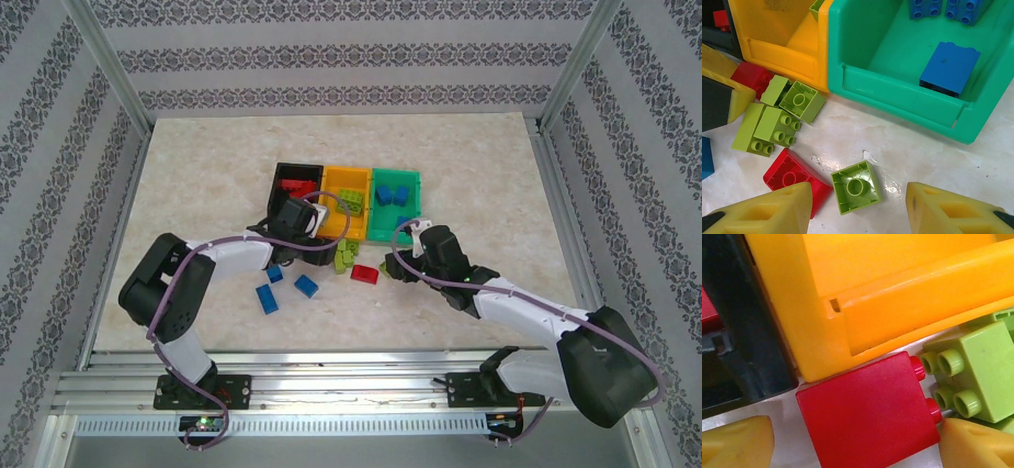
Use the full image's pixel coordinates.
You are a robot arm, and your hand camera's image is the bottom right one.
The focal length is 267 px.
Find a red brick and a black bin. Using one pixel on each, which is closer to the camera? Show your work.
Red brick: at (869, 416), depth ≈ 8.3 cm
Black bin: at (757, 324), depth ≈ 6.1 cm
Compare the depths: 6.1 < 8.3
Closer: black bin
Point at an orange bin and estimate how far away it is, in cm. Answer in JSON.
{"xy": [899, 311], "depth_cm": 7.7}
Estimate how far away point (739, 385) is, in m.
0.072
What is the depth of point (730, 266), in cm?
5.0
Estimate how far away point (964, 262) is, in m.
0.077
